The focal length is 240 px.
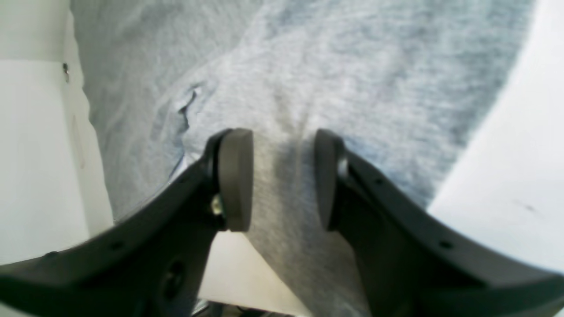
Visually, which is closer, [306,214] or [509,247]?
[509,247]

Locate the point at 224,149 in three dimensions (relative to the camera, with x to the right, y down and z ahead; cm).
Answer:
(-2.1, -0.4, 8.6)

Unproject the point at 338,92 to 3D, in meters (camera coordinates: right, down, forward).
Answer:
(0.024, -0.029, 0.106)

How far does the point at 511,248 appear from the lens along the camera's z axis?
83mm

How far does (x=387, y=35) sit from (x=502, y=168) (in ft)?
0.222

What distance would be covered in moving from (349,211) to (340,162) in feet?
0.057

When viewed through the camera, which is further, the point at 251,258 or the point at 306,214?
the point at 251,258

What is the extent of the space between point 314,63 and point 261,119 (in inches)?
1.54

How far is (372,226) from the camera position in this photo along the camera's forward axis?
73mm

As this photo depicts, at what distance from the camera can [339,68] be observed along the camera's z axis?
10.6 cm

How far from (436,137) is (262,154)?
0.261 feet

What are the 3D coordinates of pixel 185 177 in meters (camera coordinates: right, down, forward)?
(-0.034, 0.006, 0.083)

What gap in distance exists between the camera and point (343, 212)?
8.8cm

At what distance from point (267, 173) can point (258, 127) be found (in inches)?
0.99

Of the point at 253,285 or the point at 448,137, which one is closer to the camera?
the point at 448,137

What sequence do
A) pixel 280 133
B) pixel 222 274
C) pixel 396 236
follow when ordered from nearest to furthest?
pixel 396 236
pixel 280 133
pixel 222 274

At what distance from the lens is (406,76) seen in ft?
0.330

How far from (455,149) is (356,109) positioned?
40 millimetres

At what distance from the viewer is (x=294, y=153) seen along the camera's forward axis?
0.391ft

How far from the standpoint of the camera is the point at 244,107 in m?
0.137

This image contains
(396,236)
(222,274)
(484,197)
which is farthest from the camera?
(222,274)

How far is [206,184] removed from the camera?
0.276 ft

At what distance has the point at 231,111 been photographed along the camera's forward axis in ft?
0.471
